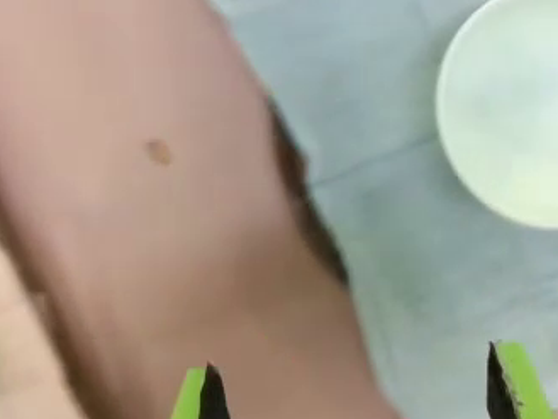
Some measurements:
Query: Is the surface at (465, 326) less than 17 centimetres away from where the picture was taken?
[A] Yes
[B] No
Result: [B] No
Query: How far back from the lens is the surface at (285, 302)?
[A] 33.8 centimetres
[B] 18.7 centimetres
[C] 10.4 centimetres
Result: [A] 33.8 centimetres
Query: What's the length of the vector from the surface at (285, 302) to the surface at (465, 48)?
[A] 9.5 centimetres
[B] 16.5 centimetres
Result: [B] 16.5 centimetres
